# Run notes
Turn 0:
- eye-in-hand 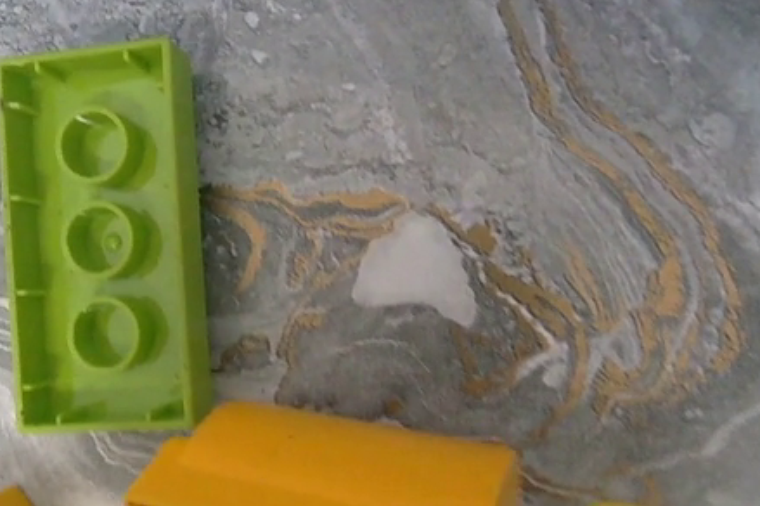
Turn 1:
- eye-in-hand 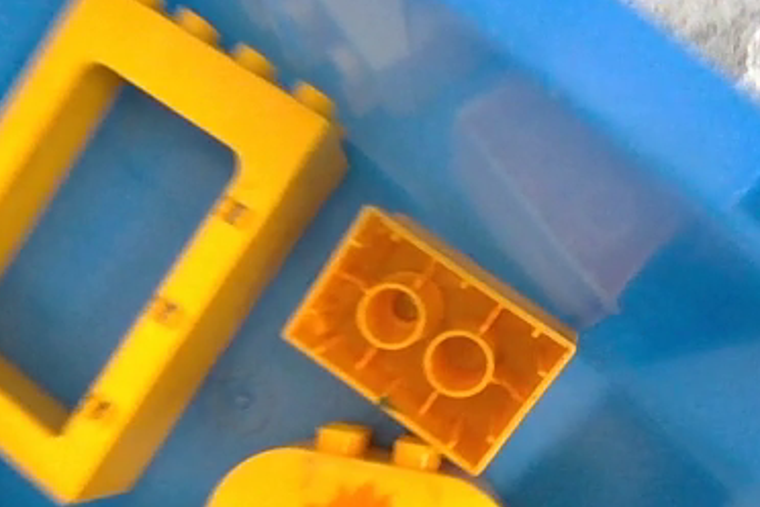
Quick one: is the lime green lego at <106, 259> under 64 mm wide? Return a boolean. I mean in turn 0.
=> True
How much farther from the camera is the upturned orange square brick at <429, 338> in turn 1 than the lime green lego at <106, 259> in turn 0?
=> 37 mm.
